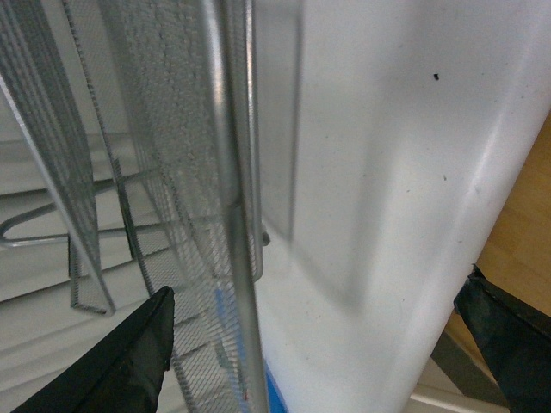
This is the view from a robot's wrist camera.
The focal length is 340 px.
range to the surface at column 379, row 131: 170 mm
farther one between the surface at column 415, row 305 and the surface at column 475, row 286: the surface at column 415, row 305
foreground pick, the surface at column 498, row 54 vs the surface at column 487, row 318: the surface at column 487, row 318
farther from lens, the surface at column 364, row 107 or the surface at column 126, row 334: the surface at column 364, row 107
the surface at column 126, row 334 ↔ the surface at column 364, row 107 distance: 150 mm
